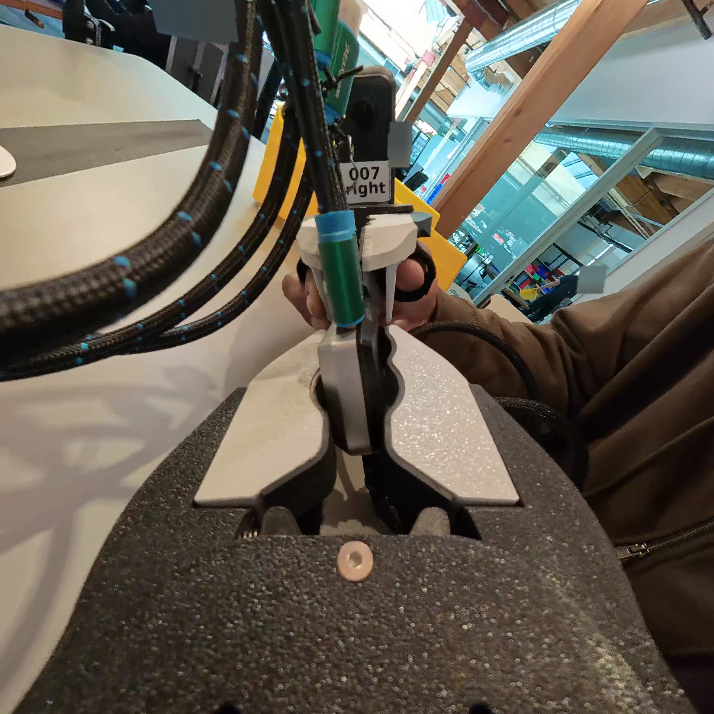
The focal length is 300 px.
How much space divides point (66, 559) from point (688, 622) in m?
0.374

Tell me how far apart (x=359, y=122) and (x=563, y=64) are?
5.802ft

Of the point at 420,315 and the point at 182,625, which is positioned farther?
the point at 420,315

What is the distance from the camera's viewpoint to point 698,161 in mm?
2523

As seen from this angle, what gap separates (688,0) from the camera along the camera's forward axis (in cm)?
212.8

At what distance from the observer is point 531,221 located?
374.4 centimetres

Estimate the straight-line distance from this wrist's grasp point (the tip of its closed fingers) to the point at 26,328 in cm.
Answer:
11.4

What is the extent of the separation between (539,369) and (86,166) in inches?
18.43

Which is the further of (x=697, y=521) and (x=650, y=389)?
(x=650, y=389)

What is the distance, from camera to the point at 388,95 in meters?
0.198

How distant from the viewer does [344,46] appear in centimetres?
10.2

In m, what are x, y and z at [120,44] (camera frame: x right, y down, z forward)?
(-1.298, -1.716, 1.642)

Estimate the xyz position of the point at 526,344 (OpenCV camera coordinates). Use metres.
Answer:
(0.194, -0.014, 0.342)

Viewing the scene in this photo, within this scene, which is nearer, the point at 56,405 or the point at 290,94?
the point at 290,94

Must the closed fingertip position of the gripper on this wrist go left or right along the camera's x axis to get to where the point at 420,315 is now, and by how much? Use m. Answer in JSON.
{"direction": "right", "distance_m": 0.056}

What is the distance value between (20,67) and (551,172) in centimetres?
513.2

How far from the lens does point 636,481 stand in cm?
27.5

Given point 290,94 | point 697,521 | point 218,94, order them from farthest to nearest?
point 218,94 → point 697,521 → point 290,94

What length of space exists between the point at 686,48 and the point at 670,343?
12.994ft

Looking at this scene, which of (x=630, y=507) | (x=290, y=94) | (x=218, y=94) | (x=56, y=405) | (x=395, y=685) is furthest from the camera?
(x=218, y=94)

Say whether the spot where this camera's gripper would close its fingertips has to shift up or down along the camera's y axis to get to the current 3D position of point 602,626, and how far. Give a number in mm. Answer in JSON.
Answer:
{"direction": "down", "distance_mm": 51}

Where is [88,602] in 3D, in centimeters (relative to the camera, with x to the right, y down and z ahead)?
(-4.3, 4.0, 4.8)

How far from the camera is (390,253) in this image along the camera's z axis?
0.140 metres

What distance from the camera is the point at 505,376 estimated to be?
1.060 ft

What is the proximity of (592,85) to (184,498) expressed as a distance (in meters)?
4.970

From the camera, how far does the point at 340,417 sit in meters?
0.093

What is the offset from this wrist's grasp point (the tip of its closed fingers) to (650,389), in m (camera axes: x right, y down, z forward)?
(0.287, 0.042, 0.148)
